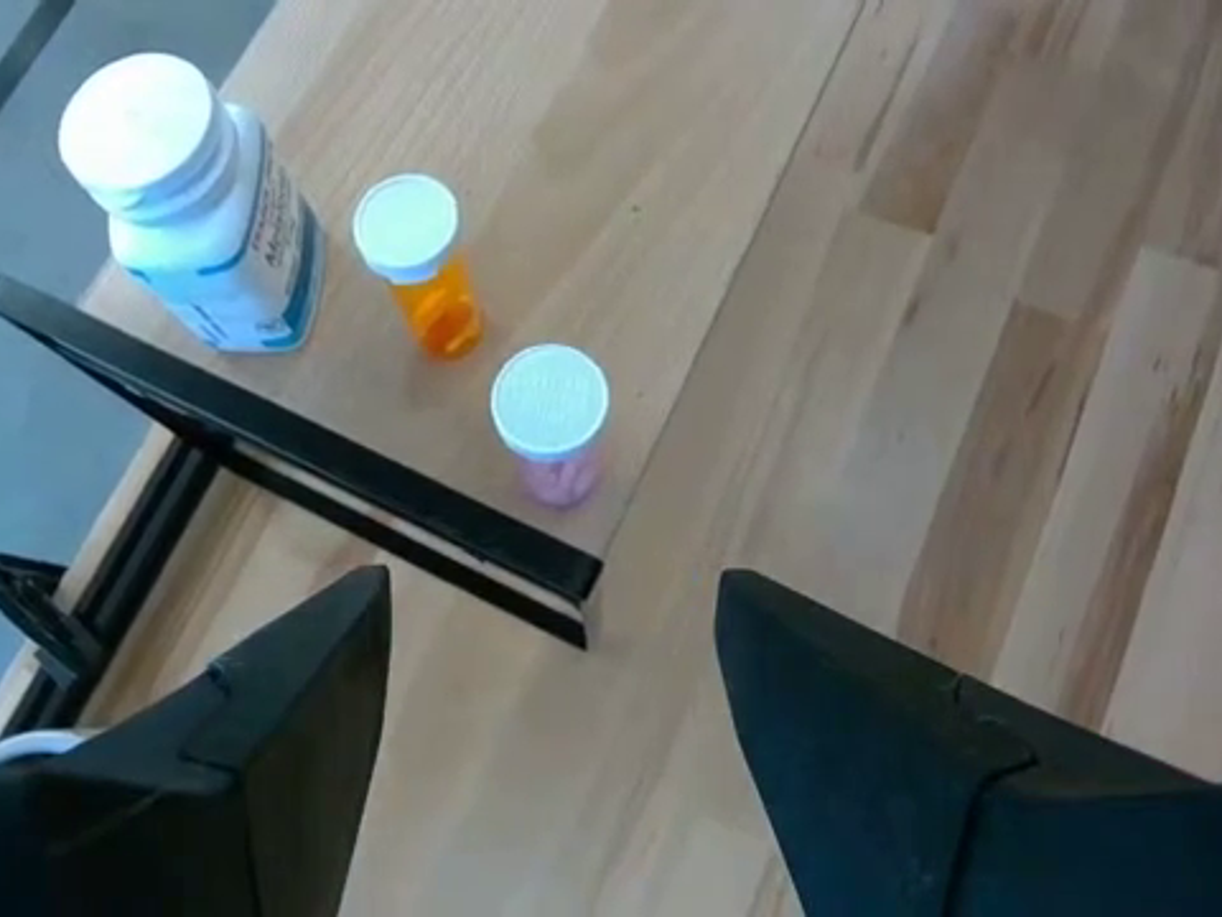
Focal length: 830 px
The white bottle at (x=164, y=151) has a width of 1.9 inches.
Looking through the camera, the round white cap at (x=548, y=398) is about 7.3 inches away.
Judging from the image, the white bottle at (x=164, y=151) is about 3.5 inches long.
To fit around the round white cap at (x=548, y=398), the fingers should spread 1.0 inches.
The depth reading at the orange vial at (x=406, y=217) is 7.9 inches.
